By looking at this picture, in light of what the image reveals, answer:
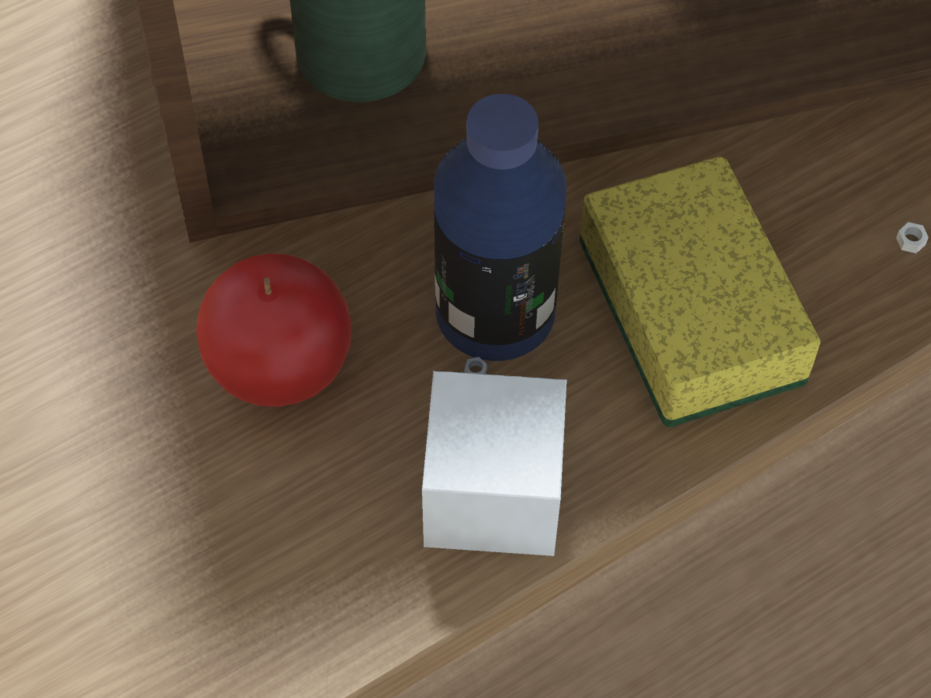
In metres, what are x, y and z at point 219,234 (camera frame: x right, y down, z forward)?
(-0.123, -0.057, 0.933)

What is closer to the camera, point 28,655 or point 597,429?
point 28,655

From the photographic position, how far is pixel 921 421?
5.535 feet

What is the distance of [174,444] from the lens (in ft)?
2.868

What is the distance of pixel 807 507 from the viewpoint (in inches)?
64.67

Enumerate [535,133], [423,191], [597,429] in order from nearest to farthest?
1. [535,133]
2. [597,429]
3. [423,191]

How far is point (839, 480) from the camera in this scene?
1656 millimetres

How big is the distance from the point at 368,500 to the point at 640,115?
0.250 meters

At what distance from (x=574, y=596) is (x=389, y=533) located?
76.8cm

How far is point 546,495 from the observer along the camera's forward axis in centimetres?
79.7

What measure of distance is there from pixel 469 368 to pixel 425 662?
14.6cm

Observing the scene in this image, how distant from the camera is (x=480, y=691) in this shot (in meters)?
1.555

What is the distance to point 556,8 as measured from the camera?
0.992m

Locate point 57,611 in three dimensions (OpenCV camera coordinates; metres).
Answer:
(-0.181, 0.116, 0.831)

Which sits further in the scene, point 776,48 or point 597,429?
point 776,48

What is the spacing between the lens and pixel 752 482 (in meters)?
1.655

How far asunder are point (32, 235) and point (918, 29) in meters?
0.470

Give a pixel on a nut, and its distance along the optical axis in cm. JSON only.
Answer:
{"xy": [915, 232], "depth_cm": 93.4}
